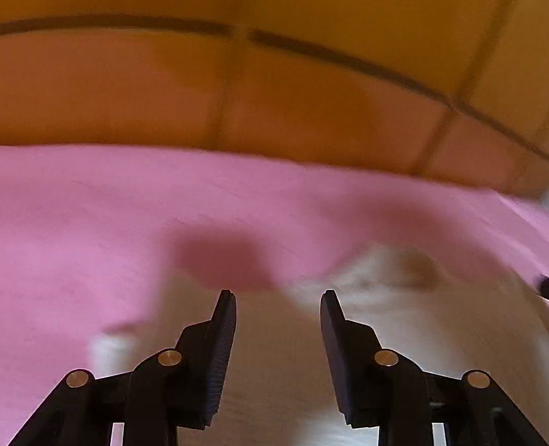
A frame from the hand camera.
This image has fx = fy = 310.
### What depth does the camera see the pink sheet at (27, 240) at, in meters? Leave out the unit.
0.199

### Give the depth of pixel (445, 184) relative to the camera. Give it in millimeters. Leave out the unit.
563

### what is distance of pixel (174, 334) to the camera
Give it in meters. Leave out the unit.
0.189

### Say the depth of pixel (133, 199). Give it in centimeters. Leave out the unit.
27.1

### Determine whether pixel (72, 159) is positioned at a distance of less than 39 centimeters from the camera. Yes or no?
yes

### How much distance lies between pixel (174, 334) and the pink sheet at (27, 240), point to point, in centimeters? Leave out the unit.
15.2

